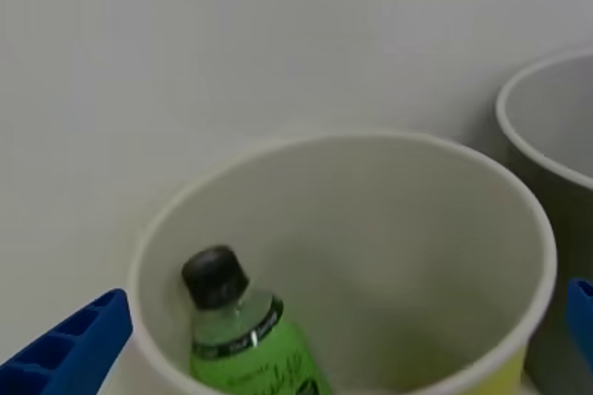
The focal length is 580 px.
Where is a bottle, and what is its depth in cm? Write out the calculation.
Location: (240, 338)
Endpoints: (191, 367), (285, 319)
Apparent span = sqrt((285 - 191)^2 + (367 - 319)^2) = 106 px
Real span: about 5.4 cm
Distance from the camera = focal length * real span / apparent span = 580 * 5.4 / 106 = 29.5 cm
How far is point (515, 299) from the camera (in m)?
0.306
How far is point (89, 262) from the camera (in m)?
0.345
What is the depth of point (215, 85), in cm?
33.9
